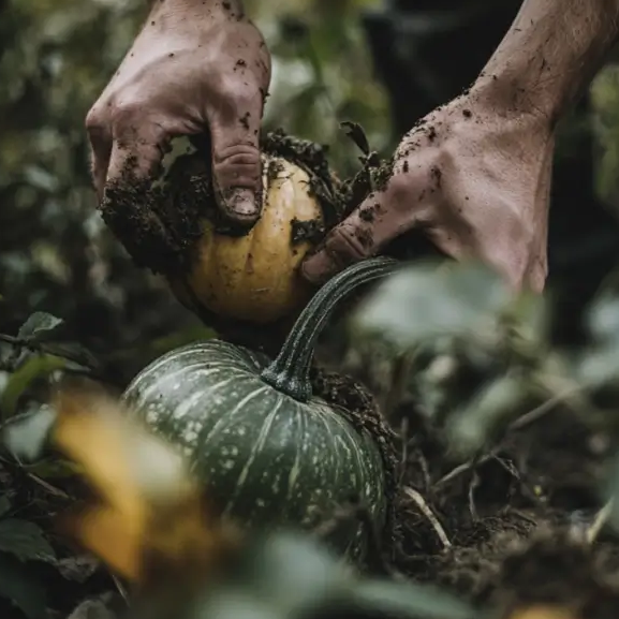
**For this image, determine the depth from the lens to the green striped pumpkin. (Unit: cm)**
91.5 centimetres

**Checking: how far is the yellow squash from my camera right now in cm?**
102.5 centimetres

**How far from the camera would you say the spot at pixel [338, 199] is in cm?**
106.2 centimetres

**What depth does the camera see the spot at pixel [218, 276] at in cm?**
102.6 centimetres

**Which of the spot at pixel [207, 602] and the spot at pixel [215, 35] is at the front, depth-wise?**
The spot at pixel [207, 602]

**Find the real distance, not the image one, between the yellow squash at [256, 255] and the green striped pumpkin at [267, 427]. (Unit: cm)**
14.0 centimetres

